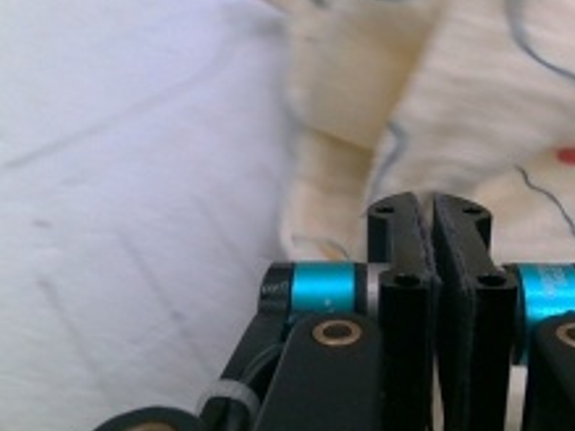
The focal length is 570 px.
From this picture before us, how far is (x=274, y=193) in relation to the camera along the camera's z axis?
15.1cm

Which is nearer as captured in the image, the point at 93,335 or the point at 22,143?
the point at 93,335

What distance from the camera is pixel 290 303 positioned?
8.3cm

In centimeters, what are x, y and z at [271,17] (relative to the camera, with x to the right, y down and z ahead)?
(-0.5, -6.3, 18.4)

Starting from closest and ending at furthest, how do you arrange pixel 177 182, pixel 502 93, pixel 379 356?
1. pixel 379 356
2. pixel 502 93
3. pixel 177 182

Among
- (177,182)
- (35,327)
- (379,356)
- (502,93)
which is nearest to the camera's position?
(379,356)

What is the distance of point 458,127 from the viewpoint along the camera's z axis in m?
0.11

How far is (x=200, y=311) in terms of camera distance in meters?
0.14

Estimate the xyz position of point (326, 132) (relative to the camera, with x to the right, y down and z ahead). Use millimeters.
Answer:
(10, -21, 145)

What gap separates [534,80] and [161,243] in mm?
93

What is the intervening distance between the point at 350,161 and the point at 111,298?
2.55 inches

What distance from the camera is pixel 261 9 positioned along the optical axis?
0.609 ft

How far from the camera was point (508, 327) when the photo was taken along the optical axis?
0.245 ft

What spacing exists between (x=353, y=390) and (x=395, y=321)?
20 mm

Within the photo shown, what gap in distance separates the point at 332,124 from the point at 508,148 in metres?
0.04

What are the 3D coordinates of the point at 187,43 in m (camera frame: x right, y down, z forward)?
(-0.029, -0.051, 0.175)

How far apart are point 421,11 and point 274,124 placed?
2.47 inches

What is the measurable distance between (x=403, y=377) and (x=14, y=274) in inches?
3.81

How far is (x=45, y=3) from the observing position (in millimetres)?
177

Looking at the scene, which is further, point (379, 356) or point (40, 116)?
point (40, 116)

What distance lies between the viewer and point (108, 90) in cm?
16.4

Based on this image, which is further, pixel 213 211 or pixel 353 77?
pixel 213 211

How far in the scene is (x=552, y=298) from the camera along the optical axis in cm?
7.6
